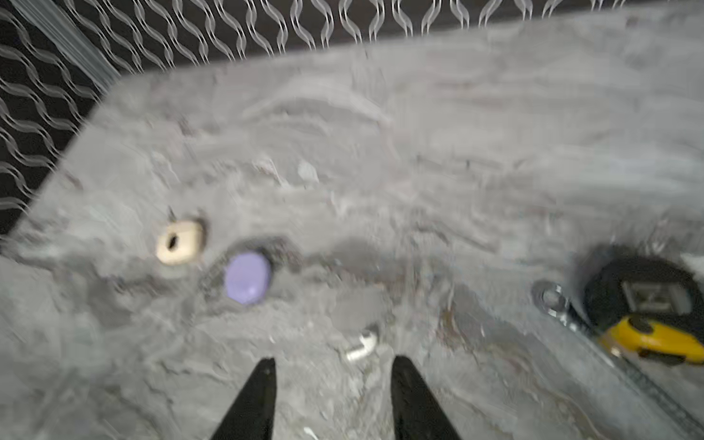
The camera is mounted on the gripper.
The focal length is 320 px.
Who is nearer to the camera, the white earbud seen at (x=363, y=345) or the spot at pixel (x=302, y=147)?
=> The nearer one is the white earbud seen at (x=363, y=345).
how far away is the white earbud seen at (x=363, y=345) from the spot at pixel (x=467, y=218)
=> Somewhere around 5.9 inches.
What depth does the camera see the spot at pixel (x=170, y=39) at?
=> The spot at pixel (x=170, y=39) sits about 21.9 inches away.
